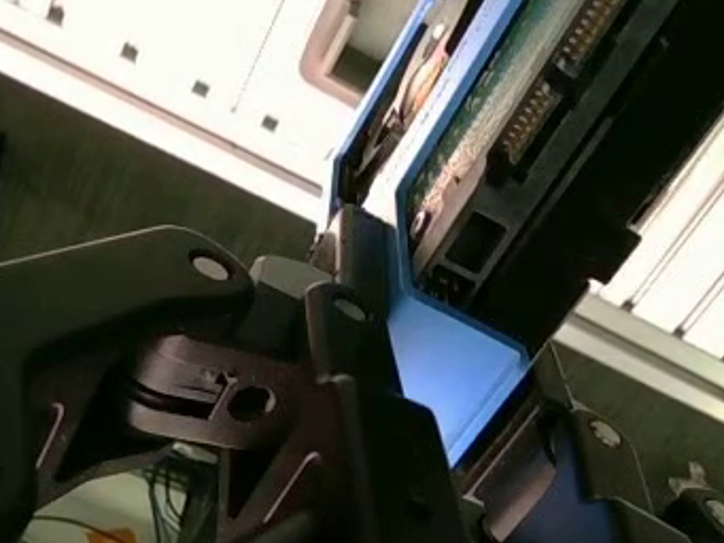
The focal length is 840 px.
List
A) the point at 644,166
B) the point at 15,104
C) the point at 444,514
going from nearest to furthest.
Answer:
the point at 444,514 < the point at 644,166 < the point at 15,104

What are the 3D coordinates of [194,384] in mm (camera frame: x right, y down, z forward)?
(-22, 15, 108)

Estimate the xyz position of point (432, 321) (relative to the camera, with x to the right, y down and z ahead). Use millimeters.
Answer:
(11, 8, 134)

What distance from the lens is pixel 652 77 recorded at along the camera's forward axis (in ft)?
0.391

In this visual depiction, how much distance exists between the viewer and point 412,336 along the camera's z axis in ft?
0.443

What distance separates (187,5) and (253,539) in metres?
0.403

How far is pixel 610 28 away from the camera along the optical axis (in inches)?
4.72

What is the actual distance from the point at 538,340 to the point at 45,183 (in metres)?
1.325

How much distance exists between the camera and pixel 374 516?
0.254ft

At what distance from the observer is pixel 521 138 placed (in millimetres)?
129

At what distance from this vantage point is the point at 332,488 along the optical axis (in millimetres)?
85

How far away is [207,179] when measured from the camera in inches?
52.50

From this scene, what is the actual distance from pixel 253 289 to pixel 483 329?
0.133 ft

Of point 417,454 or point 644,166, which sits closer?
point 417,454

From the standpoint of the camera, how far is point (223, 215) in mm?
1360

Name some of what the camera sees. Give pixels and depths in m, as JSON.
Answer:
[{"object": "disk", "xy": [565, 47], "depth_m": 0.125}, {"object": "blue side rail", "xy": [470, 355], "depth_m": 0.135}]

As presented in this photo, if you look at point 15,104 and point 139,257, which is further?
point 15,104

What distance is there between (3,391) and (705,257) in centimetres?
48.0
